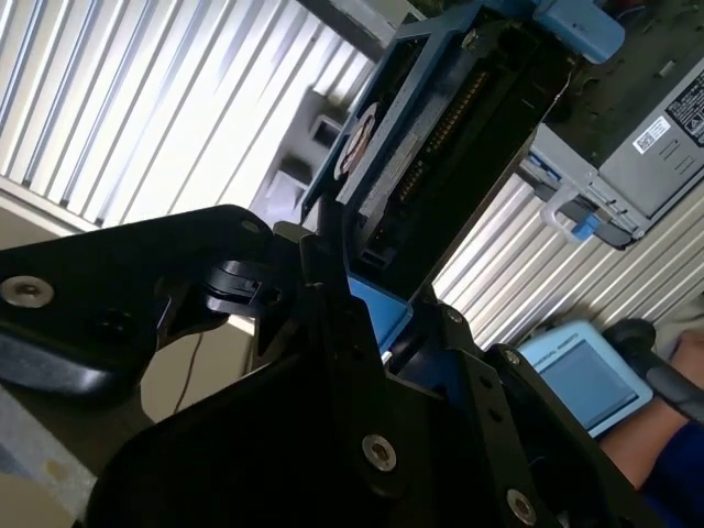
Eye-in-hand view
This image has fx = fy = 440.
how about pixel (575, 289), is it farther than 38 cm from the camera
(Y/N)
Y.
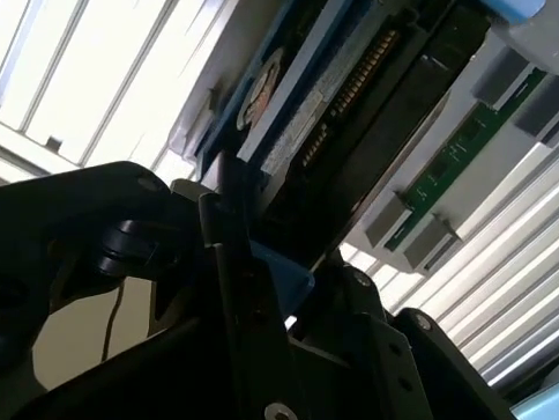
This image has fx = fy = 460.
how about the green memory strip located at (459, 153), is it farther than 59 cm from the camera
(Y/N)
N.
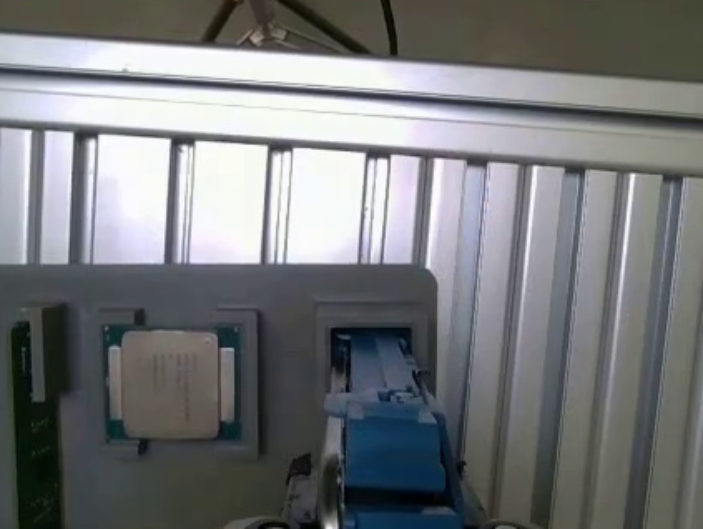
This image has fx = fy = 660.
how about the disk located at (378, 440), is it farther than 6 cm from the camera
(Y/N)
Y.
